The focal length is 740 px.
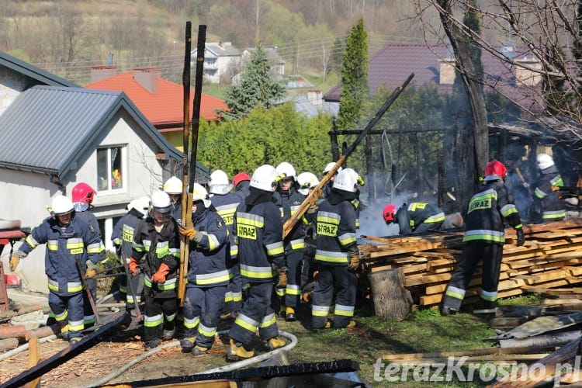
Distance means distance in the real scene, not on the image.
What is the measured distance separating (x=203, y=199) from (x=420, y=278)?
10.1 feet

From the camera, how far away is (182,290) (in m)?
8.76

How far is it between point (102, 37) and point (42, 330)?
215ft

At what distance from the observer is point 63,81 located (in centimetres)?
2208

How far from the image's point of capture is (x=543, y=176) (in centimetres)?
1301

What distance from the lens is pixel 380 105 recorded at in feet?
90.8

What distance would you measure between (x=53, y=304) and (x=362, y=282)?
412 cm

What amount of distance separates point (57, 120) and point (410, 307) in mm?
13162

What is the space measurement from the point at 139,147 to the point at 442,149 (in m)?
8.65

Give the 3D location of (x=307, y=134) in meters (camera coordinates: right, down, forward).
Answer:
(0.61, -2.16, 26.98)

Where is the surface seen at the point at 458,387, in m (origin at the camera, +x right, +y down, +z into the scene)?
(1.58, 1.83, 7.00)

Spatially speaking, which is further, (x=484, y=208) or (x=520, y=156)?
(x=520, y=156)

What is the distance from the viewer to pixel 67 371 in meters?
8.31

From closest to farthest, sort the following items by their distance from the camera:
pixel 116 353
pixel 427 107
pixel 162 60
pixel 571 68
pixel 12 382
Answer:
pixel 12 382, pixel 571 68, pixel 116 353, pixel 427 107, pixel 162 60

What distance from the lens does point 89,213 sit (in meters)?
10.1

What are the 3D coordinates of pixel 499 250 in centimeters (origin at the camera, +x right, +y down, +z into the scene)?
(271, 73, 963)

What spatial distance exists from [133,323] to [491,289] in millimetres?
4631

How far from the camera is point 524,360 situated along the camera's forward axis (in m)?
7.35

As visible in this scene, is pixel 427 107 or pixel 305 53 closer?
pixel 427 107

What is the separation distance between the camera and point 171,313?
9.05m

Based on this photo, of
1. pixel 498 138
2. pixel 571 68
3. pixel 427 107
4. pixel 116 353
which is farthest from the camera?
pixel 427 107

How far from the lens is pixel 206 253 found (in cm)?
868

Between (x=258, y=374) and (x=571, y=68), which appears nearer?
(x=258, y=374)
